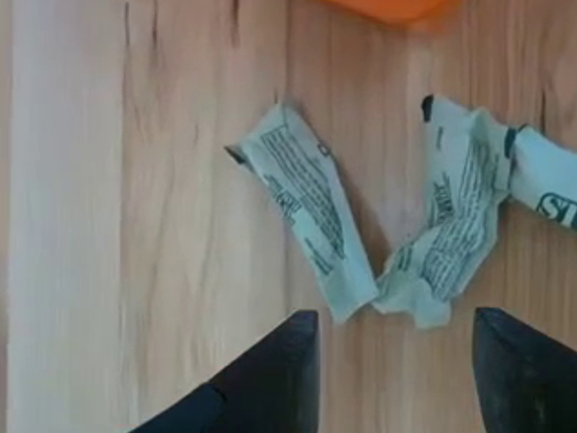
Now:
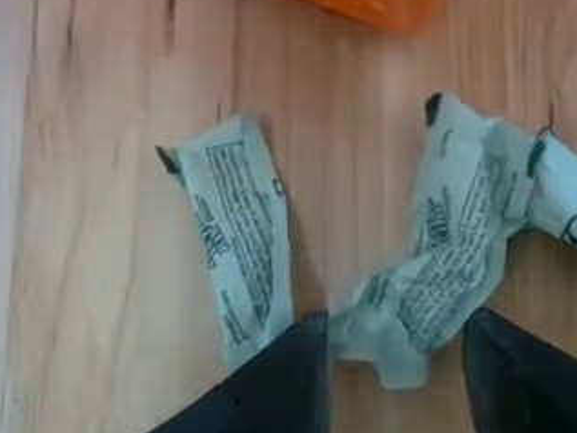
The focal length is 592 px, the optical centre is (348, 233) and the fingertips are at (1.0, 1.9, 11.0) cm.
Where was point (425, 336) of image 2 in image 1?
[444, 288]
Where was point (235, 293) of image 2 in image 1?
[315, 237]
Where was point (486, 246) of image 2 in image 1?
[482, 215]
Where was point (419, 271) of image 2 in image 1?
[433, 241]
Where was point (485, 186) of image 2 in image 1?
[474, 168]
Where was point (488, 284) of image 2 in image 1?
[487, 244]
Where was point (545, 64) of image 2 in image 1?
[540, 58]
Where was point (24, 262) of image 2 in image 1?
[130, 217]
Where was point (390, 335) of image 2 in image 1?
[418, 290]
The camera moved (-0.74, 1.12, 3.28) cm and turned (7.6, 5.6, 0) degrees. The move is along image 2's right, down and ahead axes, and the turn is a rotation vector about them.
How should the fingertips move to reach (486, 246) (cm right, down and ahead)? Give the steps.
Match in image 1: (482, 215)
Lens distortion: small
Without the rotation = (482, 215) rotated by (-7.6, -5.6, 0) degrees = (423, 293)
Shift in x = 423 - 486 = -63 px
Pixels from centre = 423 - 348 = 75 px
Depth = (focal length * move right - pixels from centre * move ahead) / shift = (592 * (-0.74) - 75 * 3.28) / (-63) = (-438.08 - 246) / (-63) = -684.08 / (-63) = 10.9 cm
Right of the camera = (x - centre x) * depth / focal length = (486 - 348) * 10.9 / 592 = 2.5 cm
Down from the camera = (y - centre y) * depth / focal length = (246 - 233) * 10.9 / 592 = 0.2 cm
Offset = (right, down, depth) - fingertips = (2.5, 0.2, 10.9) - (1.0, 1.9, 11.0) = (1.5, -1.7, -0.1) cm
Between the fingers? maybe
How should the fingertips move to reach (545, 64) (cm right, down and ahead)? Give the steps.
Match in image 1: (540, 58)
Lens distortion: small
Without the rotation = (540, 58) rotated by (-7.6, -5.6, 0) degrees = (473, 144)
Shift in y = 144 - 64 = 80 px
Pixels from centre = 144 - 233 = -89 px
Depth = (focal length * move down - pixels from centre * move ahead) / shift = (592 * 1.12 - (-89) * 3.28) / 80 = (663.04 - (-291.92)) / 80 = 954.96 / 80 = 11.9 cm
Right of the camera = (x - centre x) * depth / focal length = (545 - 348) * 11.9 / 592 = 4.0 cm
Down from the camera = (y - centre y) * depth / focal length = (64 - 233) * 11.9 / 592 = -3.4 cm
Offset = (right, down, depth) - fingertips = (4.0, -3.4, 11.9) - (1.0, 1.9, 11.0) = (3.0, -5.3, 0.9) cm
Between the fingers? no
